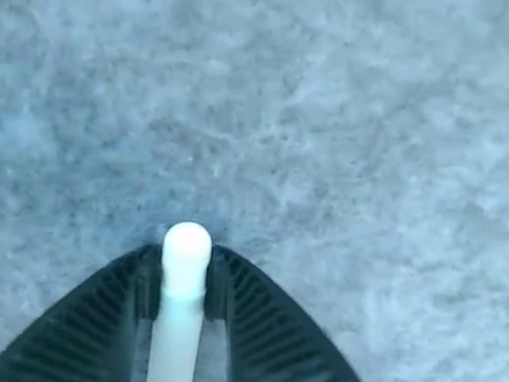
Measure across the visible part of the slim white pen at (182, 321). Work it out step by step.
Real size ≈ 1.1 cm
Endpoints: (156, 318), (201, 324)
Size in pixels = √((201 − 156)² + (324 − 318)²) = 45 px
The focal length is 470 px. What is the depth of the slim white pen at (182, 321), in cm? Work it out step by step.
Depth = focal length × real size ÷ size in pixels = 470 × 1.1 ÷ 45 = 11.5 cm
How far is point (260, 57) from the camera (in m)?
0.097
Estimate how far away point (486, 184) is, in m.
0.108
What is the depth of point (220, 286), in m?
0.106
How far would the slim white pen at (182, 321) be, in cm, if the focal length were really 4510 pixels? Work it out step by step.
Depth = focal length × real size ÷ size in pixels = 4510 × 1.1 ÷ 45 = 110.2 cm
